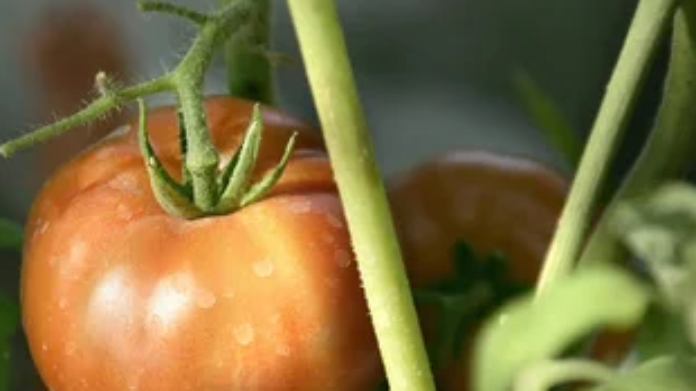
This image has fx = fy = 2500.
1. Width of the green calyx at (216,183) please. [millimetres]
28 mm
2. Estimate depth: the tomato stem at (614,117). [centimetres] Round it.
49 cm
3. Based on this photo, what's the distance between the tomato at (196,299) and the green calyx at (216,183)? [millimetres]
28 mm
